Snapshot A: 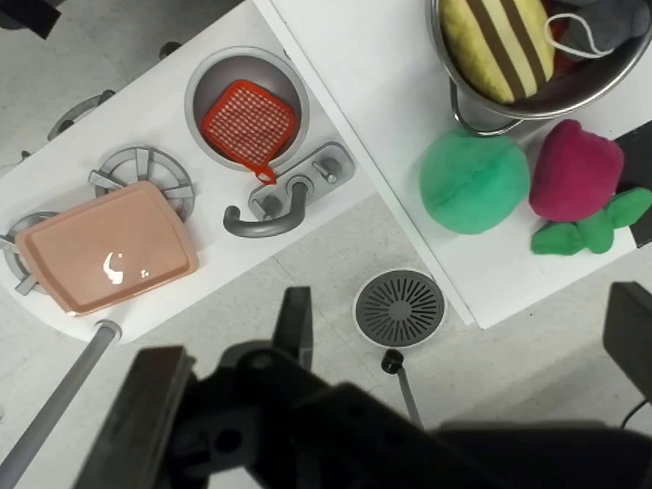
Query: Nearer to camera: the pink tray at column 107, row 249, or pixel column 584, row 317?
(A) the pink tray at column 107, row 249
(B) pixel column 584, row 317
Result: A
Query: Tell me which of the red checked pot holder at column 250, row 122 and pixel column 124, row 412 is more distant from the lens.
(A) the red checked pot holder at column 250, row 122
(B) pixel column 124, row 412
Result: A
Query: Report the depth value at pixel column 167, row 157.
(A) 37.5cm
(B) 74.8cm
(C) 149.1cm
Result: B
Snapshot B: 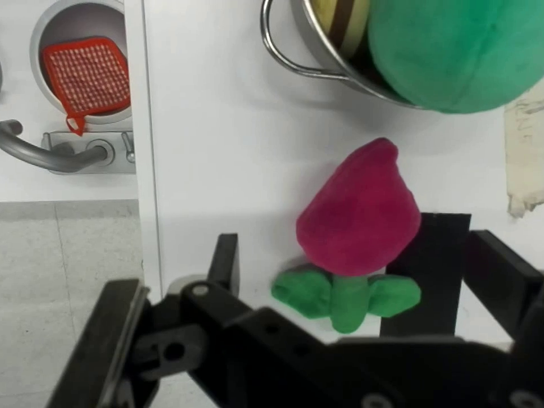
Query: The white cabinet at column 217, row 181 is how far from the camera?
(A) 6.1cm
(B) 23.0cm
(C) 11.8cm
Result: B
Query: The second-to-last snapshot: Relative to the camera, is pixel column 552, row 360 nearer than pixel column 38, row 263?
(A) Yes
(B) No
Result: B
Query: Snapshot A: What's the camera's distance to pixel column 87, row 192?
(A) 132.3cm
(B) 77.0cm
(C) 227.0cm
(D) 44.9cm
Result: B
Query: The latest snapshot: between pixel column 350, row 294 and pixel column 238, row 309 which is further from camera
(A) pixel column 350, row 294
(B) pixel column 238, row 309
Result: A
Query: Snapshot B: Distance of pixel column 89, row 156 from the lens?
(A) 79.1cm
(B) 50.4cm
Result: B
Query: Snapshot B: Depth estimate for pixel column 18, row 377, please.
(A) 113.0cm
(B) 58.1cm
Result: A
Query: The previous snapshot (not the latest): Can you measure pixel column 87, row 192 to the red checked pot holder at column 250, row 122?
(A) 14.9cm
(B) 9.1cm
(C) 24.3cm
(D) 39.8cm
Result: C
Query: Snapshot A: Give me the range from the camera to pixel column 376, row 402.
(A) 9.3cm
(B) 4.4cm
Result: A
